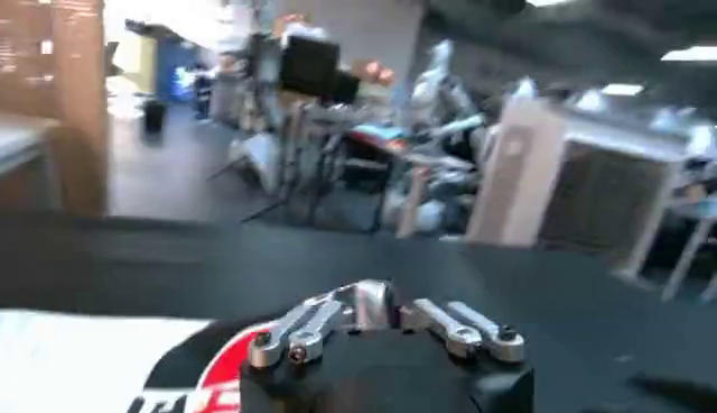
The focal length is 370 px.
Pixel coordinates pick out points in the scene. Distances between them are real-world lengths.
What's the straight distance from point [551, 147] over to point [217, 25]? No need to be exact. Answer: Point [551, 147] and point [217, 25] sit about 22 feet from each other.
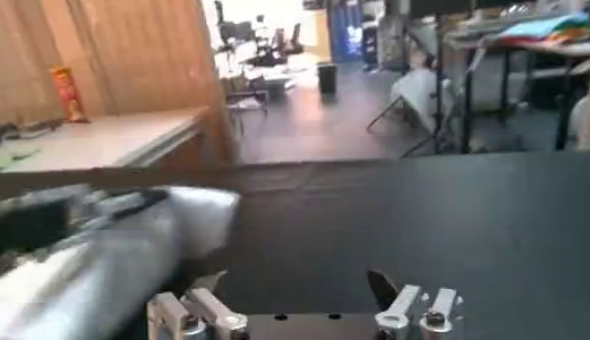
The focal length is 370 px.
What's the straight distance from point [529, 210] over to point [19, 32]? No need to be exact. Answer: Point [529, 210] and point [19, 32] sit about 7 feet from each other.
